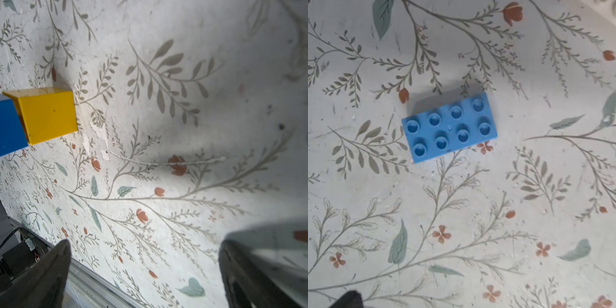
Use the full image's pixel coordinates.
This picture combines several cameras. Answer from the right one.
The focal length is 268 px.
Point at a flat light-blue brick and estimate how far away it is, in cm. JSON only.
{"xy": [448, 127], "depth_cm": 19.3}
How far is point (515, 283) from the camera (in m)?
0.222
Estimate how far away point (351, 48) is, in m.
0.206
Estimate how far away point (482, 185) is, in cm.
21.6
